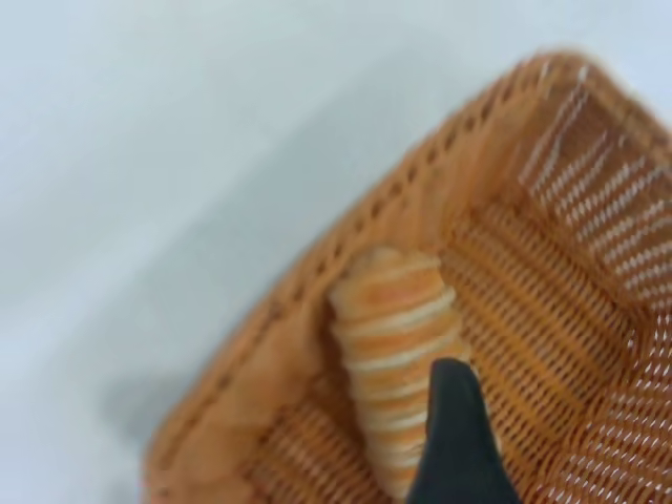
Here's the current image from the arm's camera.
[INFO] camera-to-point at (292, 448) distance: 289 millimeters
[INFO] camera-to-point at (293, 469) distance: 286 millimeters
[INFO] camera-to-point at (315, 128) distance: 334 millimeters
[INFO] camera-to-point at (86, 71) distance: 327 millimeters
